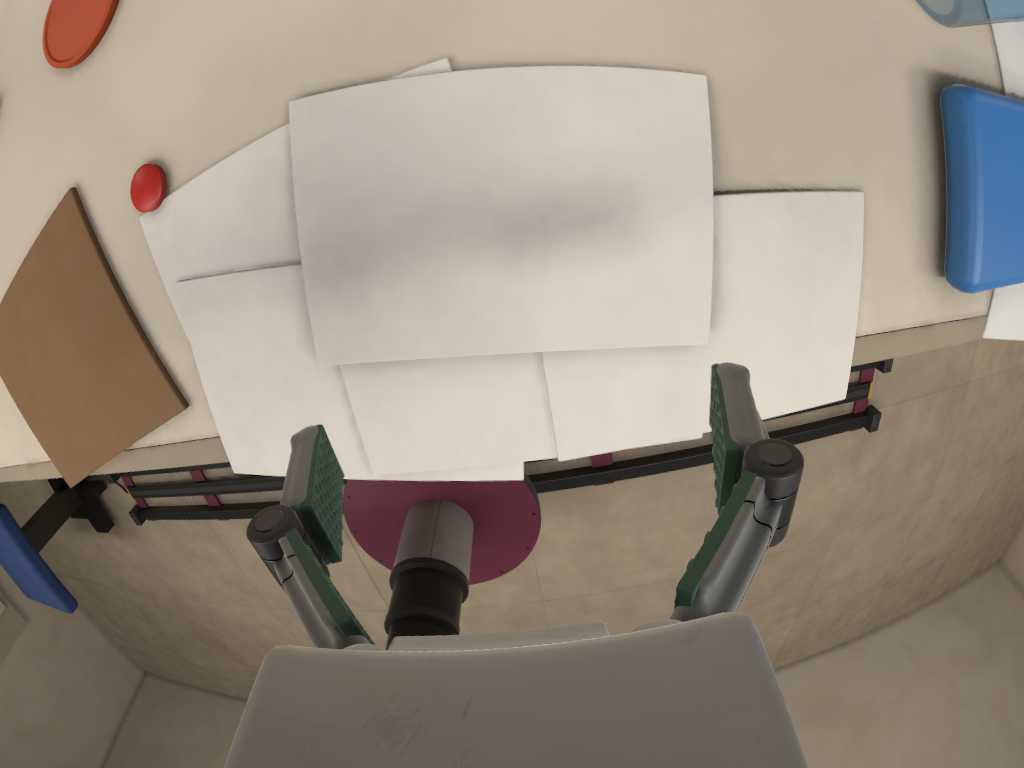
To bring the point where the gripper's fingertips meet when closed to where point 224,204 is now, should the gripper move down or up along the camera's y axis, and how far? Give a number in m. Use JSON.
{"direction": "up", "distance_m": 0.133}

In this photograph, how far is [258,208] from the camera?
24.6 centimetres

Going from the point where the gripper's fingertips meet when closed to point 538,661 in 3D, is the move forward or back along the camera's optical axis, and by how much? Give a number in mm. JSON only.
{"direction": "back", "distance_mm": 105}

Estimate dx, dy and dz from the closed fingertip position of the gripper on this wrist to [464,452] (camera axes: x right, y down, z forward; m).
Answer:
(-0.035, 0.034, 0.161)

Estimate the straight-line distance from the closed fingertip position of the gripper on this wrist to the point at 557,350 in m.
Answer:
0.12

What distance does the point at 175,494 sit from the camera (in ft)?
4.33

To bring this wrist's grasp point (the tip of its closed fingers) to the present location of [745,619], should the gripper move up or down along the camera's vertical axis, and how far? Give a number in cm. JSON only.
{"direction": "down", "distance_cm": 1.8}

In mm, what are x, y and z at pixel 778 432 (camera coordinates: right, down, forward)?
(800, 146, 1201)

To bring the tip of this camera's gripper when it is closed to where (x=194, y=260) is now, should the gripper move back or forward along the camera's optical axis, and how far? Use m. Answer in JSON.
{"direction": "forward", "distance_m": 0.101}

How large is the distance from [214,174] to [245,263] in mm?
66

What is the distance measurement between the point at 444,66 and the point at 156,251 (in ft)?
0.79

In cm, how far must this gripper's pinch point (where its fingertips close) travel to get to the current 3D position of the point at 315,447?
7.0

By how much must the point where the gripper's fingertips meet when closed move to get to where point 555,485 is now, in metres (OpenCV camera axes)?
(0.120, 0.268, 1.085)

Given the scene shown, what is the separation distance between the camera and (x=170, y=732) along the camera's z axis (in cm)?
190.0

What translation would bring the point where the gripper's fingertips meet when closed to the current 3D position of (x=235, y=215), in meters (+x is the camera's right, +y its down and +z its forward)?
(-0.183, -0.125, 0.089)

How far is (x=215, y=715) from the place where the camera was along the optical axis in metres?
2.10

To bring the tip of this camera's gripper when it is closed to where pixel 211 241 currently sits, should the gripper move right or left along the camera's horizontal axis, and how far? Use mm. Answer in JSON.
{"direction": "left", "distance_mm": 207}

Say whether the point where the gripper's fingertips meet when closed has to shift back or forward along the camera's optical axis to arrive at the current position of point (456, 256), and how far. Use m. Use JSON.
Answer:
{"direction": "forward", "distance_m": 0.093}

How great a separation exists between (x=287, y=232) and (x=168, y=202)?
0.10 metres

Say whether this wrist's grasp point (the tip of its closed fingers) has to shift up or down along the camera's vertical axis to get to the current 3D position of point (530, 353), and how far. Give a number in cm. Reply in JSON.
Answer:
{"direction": "up", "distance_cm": 3.3}
